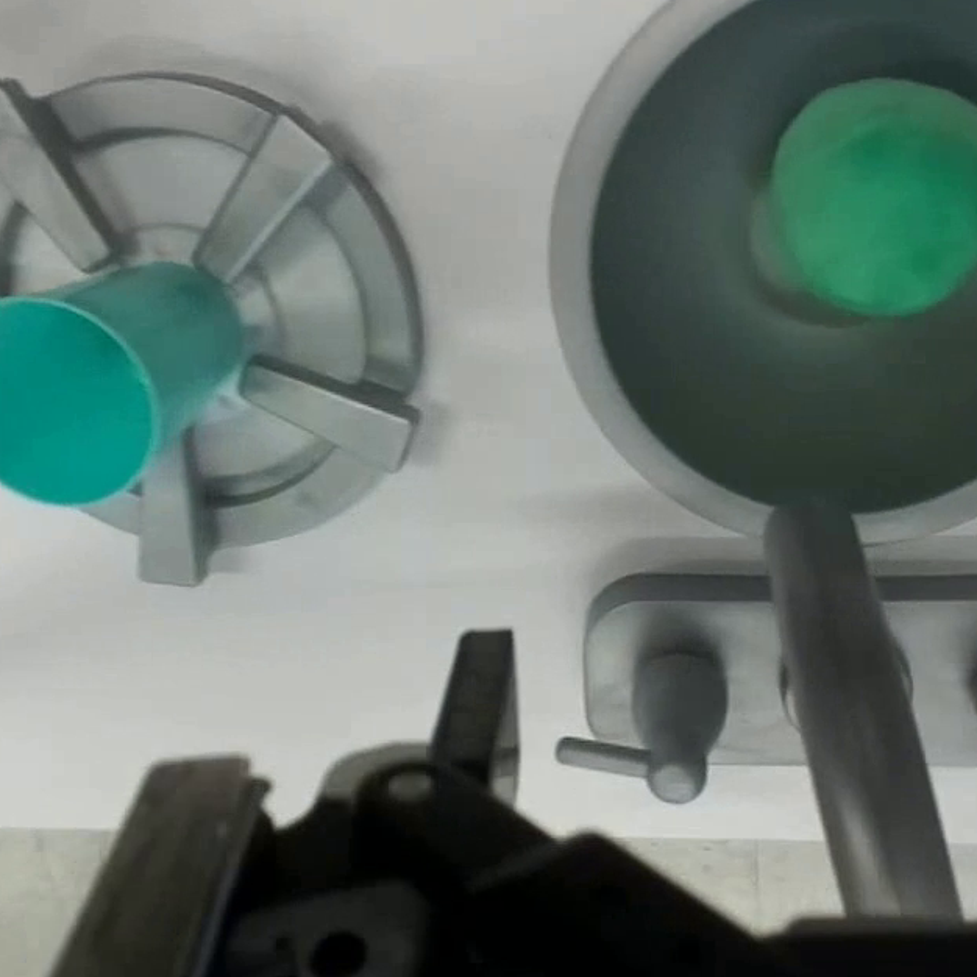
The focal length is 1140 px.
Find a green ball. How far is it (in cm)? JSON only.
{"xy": [893, 195], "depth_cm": 33.6}
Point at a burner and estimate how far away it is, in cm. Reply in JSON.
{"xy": [314, 284], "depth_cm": 32.4}
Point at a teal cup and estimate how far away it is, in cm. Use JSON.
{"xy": [95, 381], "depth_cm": 28.2}
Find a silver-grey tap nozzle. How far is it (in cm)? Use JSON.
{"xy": [870, 756], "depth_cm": 21.6}
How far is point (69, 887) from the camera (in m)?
1.279
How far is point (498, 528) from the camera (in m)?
0.369
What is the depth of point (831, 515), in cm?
26.2
